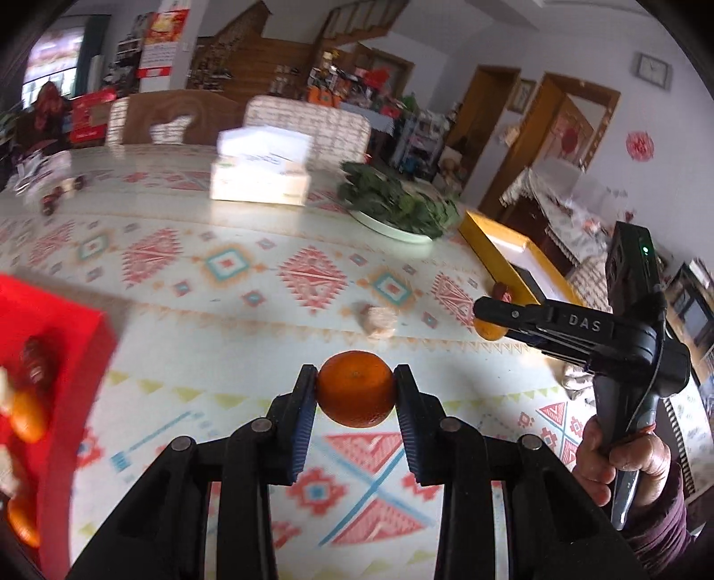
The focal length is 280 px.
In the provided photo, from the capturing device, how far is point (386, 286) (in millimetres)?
314

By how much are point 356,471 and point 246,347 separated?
124 mm

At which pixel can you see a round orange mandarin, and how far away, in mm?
(355,388), 108 mm

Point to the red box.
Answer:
(58, 356)

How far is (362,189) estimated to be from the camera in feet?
1.353

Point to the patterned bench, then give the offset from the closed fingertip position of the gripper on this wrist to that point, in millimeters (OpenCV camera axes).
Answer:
(327, 131), offset (-90, -578, 627)

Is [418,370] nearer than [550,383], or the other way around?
[418,370]

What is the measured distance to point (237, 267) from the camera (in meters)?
0.259

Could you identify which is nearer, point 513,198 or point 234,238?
point 234,238

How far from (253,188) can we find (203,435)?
315mm

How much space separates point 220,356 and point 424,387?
171mm

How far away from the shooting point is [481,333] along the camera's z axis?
21.3cm

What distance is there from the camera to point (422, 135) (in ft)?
10.849

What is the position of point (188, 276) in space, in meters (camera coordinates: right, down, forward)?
(-0.161, -0.023, 0.229)

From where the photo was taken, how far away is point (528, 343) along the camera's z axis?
20.7 centimetres

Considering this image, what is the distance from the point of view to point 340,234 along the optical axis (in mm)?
366

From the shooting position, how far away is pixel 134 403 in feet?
0.435

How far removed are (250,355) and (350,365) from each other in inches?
4.56

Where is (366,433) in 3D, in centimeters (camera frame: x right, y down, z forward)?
(0.8, 9.6, 18.2)

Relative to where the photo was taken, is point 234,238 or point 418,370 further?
point 234,238
